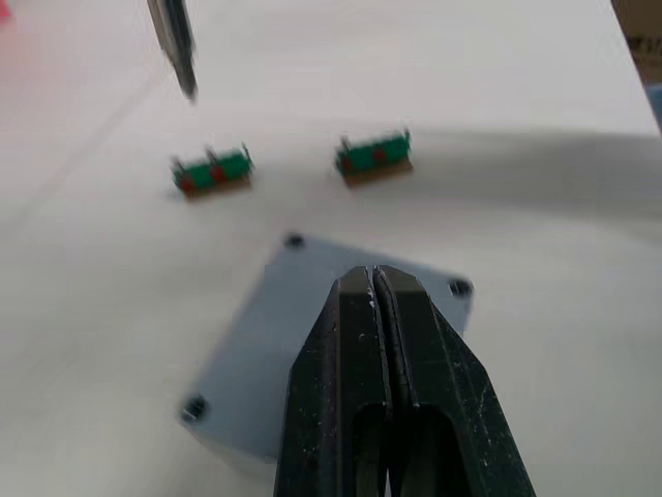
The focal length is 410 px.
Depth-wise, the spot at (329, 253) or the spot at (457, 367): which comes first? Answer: The spot at (457, 367).
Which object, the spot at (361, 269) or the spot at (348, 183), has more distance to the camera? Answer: The spot at (348, 183).
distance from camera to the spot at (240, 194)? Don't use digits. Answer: Twenty-five centimetres.
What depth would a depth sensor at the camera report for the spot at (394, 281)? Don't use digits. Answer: Eight centimetres.
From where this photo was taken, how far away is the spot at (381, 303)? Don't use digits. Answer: Eight centimetres.
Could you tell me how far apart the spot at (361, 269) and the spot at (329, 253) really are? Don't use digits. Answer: Six centimetres.
